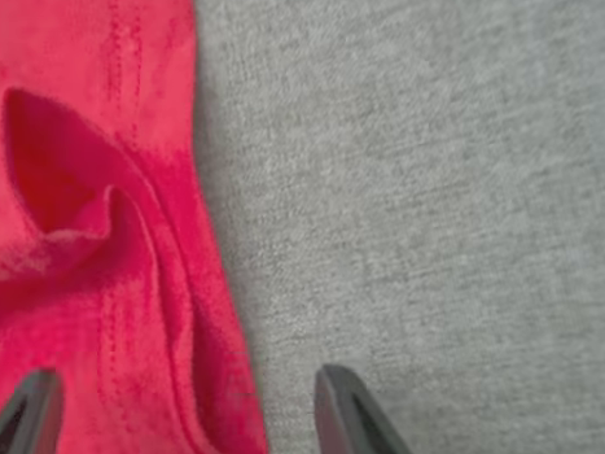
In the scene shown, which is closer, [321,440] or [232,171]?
[321,440]

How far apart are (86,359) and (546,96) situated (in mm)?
93

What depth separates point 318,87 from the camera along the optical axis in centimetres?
12.5

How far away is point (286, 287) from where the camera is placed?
4.62 inches

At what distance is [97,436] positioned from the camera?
116 millimetres

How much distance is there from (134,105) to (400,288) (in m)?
0.070

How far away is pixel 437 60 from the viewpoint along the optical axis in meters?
0.119

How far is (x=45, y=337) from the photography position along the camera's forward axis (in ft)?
0.423

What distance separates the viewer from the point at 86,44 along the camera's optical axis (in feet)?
0.487

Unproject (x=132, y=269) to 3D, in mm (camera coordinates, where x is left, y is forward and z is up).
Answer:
(34, 124, -8)

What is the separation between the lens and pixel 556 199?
0.105 meters

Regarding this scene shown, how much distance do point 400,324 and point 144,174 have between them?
0.191 ft

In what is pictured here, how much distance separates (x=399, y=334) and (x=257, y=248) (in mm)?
31

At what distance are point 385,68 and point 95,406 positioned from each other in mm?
82

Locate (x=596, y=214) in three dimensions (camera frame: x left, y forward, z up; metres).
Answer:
(-0.042, 0.103, 0.001)

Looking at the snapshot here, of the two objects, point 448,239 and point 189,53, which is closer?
point 448,239

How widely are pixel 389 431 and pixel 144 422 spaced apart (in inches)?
1.85

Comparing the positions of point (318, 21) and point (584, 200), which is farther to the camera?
point (318, 21)

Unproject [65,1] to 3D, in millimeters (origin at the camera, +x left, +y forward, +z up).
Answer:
(57, 155, 54)

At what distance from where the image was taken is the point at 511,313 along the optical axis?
102 millimetres

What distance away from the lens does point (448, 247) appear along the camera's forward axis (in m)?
0.108
